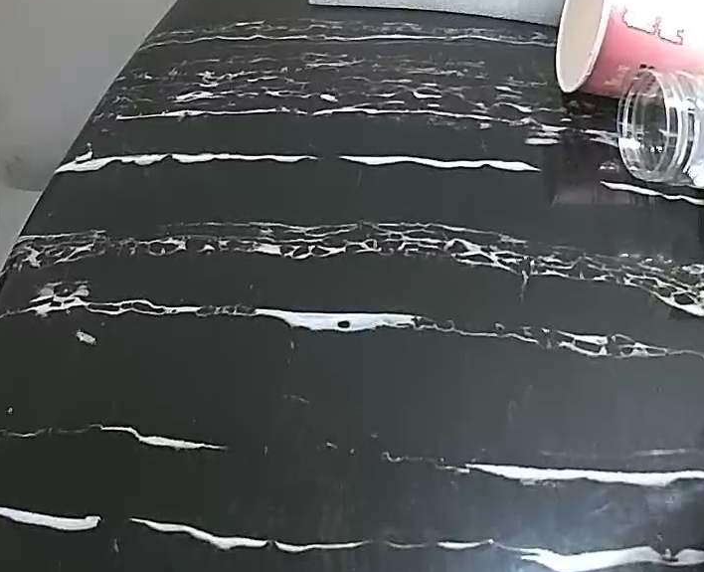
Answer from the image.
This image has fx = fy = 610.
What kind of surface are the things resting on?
A black surface with white marble-like veins
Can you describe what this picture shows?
A black, white-veined marble-look tabletop fills most of the view, with a few items partly visible along the top and at the upper right.
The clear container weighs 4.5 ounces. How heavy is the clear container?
4.5 ounces
For the log: distance between the spot at (x=688, y=51) and the black marble table @ (x=362, y=398)? Answer in cm. Just the number.
25.1
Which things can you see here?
A pink and white paper cup, a clear open-mouthed container, and the edge of a flat grey object, all on a marble-look table.
